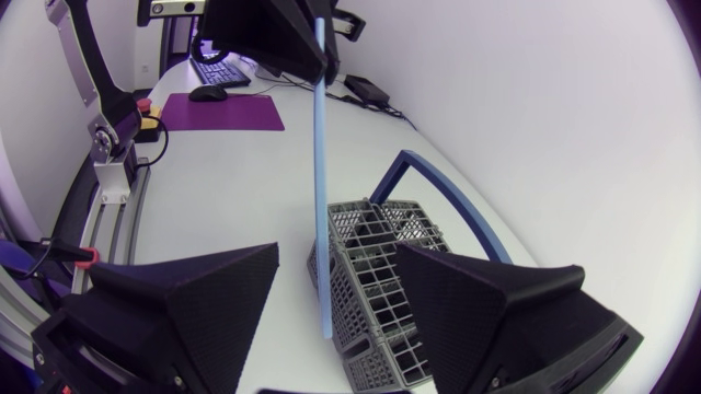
What's the depth of the surface at 405,106 in this frame?
1: 23.5 inches
2: 40.4 inches
Answer: 2
Which object lies further away from the lens, the surface at 538,80 or the surface at 485,119?
1: the surface at 538,80
2: the surface at 485,119
Answer: 2
Depth reading at the surface at 269,235?
1: 21.0 inches
2: 14.7 inches
3: 10.4 inches
Answer: 2
